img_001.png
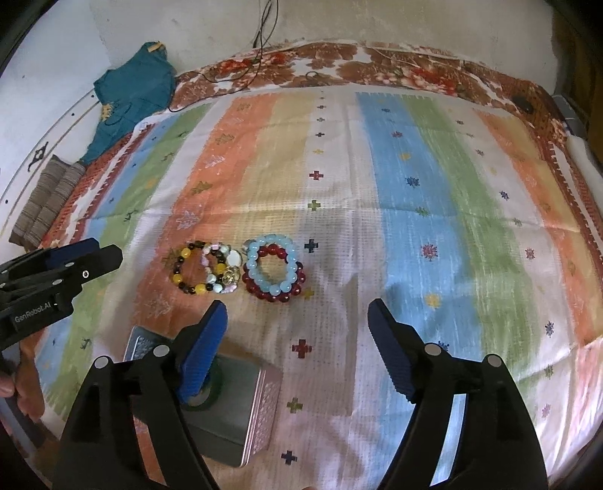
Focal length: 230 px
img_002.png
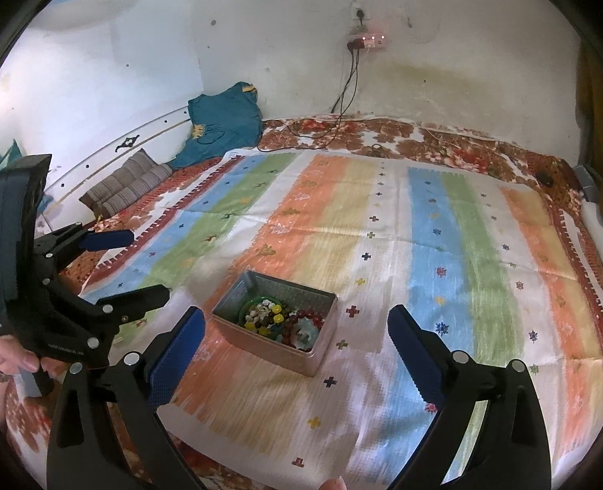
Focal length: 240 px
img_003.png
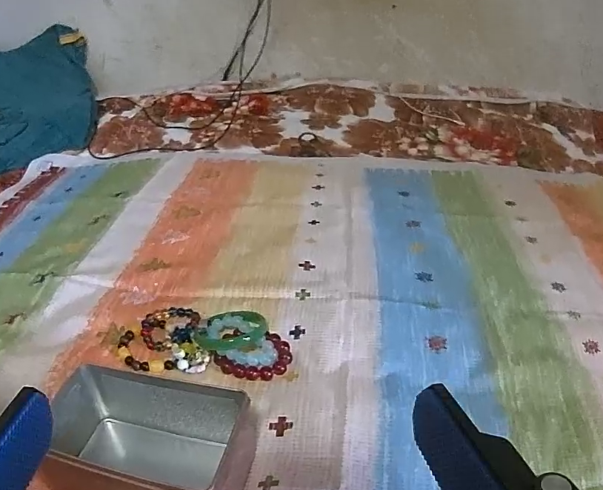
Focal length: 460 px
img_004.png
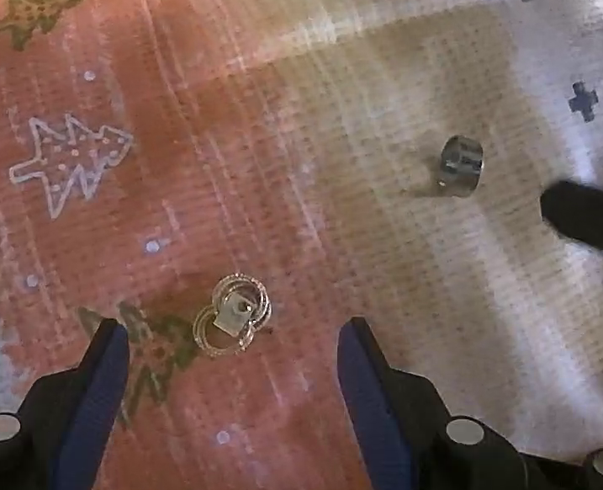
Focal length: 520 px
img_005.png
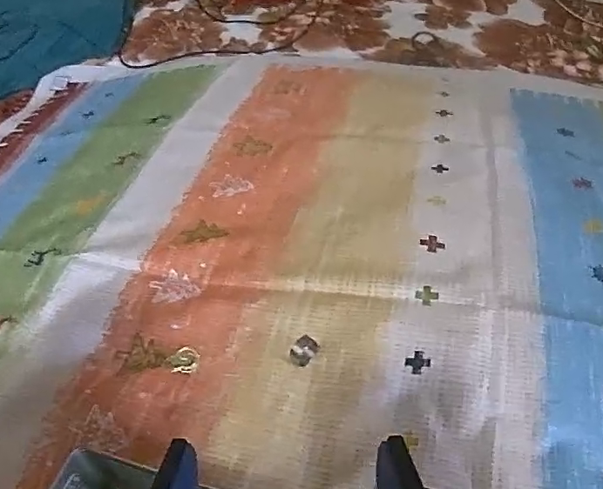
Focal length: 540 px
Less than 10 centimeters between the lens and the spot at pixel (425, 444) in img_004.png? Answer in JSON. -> {"value": true}
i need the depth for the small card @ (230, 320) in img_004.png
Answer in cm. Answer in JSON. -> {"value_cm": 15.2}
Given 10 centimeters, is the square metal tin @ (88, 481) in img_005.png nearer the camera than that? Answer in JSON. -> {"value": false}
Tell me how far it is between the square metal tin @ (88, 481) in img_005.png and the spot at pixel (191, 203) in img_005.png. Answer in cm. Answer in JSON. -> {"value_cm": 29.8}
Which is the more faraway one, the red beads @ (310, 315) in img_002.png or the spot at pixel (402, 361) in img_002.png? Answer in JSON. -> {"value": "red beads @ (310, 315) in img_002.png"}
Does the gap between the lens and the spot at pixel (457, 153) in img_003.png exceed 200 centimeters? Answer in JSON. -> {"value": false}
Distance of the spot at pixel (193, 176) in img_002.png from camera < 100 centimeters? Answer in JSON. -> {"value": true}
